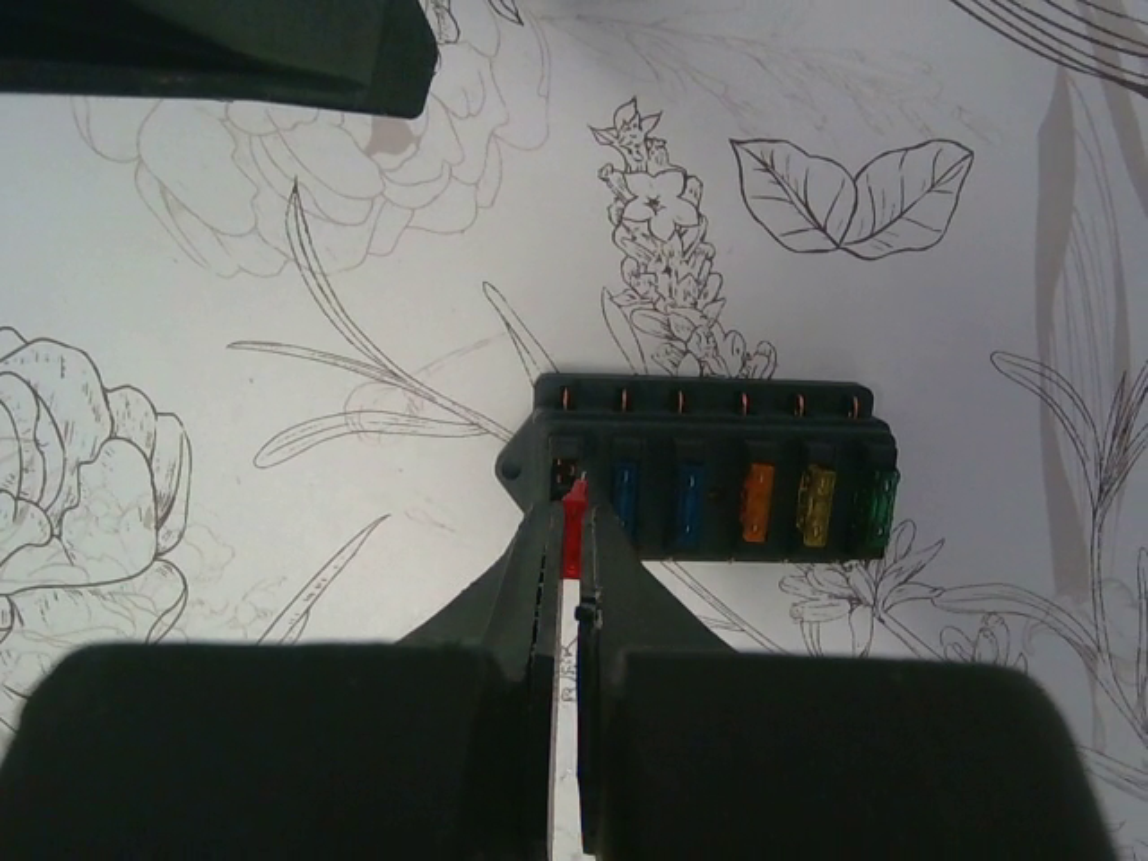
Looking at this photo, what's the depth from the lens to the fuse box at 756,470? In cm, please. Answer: roughly 17 cm
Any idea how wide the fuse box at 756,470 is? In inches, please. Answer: roughly 2 in
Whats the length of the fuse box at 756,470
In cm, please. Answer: roughly 10 cm
